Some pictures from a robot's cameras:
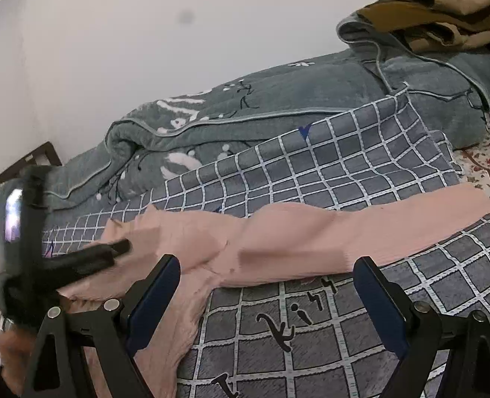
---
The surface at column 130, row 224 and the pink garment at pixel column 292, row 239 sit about 33.7 cm from each other.
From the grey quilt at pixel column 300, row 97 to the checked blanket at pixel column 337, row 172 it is 16.1 cm.
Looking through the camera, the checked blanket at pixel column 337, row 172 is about 35.2 cm away.
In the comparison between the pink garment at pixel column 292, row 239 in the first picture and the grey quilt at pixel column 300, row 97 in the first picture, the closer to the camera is the pink garment.
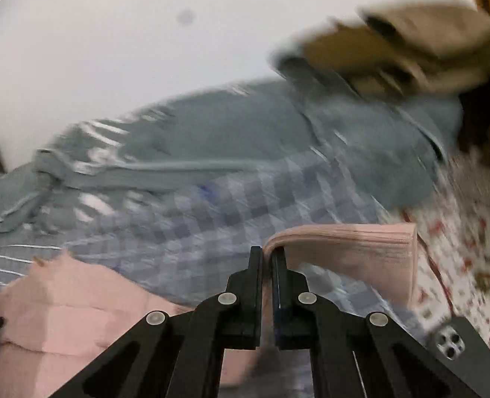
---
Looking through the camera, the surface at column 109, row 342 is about 21.0 cm away.
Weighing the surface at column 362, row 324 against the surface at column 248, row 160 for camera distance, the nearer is the surface at column 362, row 324.
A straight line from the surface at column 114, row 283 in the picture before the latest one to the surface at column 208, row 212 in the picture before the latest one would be 19.1 cm long.
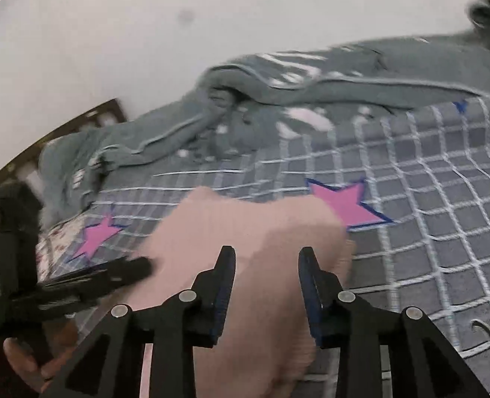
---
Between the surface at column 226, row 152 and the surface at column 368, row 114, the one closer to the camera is the surface at column 368, row 114.
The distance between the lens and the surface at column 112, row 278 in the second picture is 30.2 cm.
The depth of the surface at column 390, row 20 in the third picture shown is 42.1 cm.
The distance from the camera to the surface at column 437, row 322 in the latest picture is 9.7 cm.
